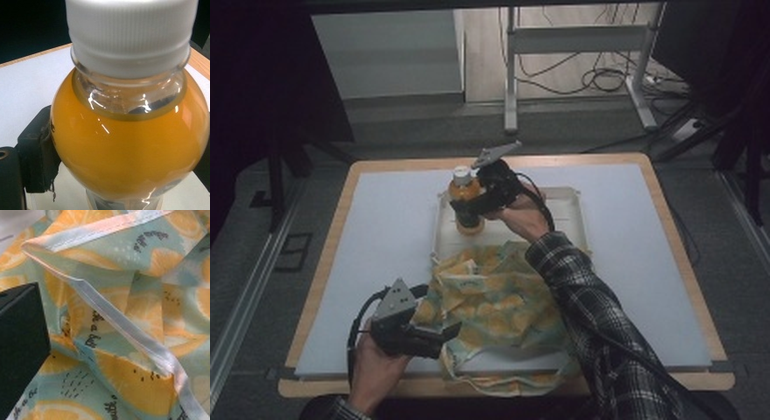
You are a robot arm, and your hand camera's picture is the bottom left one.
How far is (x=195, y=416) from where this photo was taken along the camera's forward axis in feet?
0.390

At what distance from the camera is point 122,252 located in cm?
13.7

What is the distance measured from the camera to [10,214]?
27.9 centimetres

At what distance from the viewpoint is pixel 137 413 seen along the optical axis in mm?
129

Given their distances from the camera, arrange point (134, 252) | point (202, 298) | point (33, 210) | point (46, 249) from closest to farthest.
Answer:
point (46, 249), point (134, 252), point (202, 298), point (33, 210)

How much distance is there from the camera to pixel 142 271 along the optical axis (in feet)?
0.469

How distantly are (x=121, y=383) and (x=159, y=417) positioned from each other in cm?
2.1

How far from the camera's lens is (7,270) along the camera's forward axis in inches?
6.77

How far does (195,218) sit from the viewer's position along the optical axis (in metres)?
0.173

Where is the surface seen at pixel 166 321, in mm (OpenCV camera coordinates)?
(38, 4, 184)

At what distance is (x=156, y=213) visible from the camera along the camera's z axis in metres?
0.159

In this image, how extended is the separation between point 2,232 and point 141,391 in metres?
0.195

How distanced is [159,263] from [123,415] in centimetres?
7.5

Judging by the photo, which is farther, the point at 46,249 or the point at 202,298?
the point at 202,298

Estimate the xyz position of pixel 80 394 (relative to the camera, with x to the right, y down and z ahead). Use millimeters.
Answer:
(-10, 36, 145)

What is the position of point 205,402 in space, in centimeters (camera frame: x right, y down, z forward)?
(4.9, 4.3, 14.2)

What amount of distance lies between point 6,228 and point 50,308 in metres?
0.146

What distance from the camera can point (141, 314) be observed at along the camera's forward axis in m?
0.147

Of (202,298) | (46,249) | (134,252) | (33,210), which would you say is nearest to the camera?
(46,249)

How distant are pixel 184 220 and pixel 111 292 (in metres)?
0.069

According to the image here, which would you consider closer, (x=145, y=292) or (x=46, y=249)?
(x=46, y=249)

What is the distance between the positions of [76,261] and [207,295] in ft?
0.327
